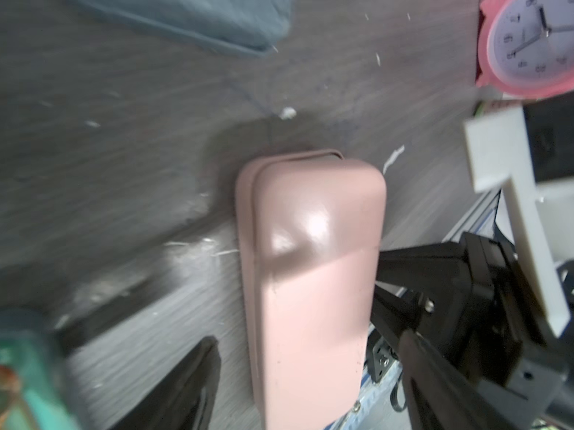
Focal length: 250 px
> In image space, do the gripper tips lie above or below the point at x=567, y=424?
The gripper tips appear above the point at x=567, y=424 in the picture.
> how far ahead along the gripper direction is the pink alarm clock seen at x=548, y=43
The pink alarm clock seen at x=548, y=43 is 0.210 m ahead.
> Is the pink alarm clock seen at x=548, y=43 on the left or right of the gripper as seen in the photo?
That's right.
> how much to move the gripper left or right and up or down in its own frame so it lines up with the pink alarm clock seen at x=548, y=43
The alignment correction needed for the pink alarm clock seen at x=548, y=43 in the gripper frame is 0.228 m right and 0.117 m up.
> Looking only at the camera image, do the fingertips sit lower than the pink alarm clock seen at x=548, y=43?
Yes.
